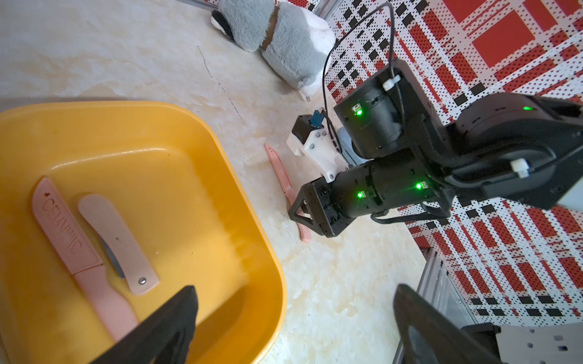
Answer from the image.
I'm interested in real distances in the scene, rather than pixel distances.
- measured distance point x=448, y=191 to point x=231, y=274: 241 mm
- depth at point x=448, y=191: 187 mm
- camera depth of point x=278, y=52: 398 mm
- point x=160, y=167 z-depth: 240 mm
